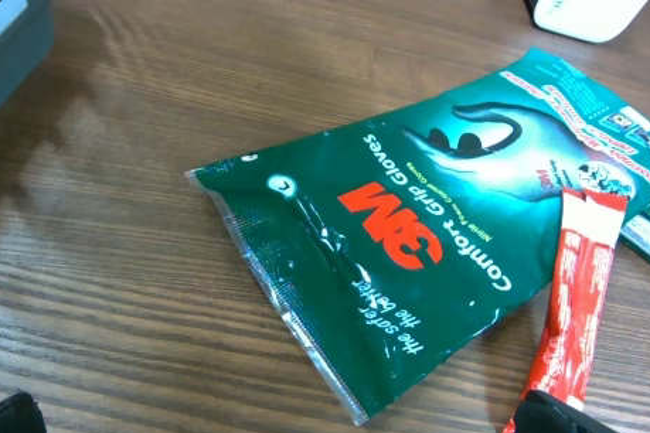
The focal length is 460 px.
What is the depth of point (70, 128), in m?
0.231
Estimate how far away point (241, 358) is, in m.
0.193
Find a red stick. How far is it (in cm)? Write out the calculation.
Pixel: (571, 319)
Opposite edges: (551, 292), (602, 303)
Span in pixels = √((602 − 551)² + (303 − 292)²) = 52 px
True span ≈ 2.6 cm
Distance from the camera = focal length × true span / span in pixels = 460 × 2.6 / 52 = 23.0 cm
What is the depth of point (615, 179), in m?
0.258
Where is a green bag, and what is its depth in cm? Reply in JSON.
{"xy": [424, 242], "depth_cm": 22.3}
